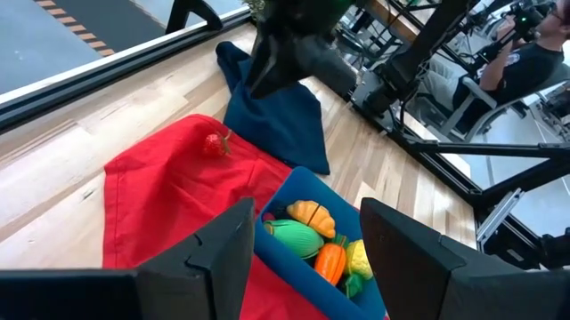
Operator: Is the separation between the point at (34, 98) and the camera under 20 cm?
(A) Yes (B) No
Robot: B
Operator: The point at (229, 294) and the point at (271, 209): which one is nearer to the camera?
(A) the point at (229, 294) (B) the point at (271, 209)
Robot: A
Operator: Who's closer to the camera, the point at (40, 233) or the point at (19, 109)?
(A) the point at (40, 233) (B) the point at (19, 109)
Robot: A
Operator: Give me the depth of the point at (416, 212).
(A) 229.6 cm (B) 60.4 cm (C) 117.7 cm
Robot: B
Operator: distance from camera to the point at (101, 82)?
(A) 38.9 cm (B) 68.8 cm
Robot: A
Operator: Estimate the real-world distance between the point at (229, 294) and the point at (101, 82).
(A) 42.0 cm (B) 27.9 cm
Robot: A
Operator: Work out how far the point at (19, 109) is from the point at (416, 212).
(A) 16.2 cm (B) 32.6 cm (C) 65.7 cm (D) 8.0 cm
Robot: C
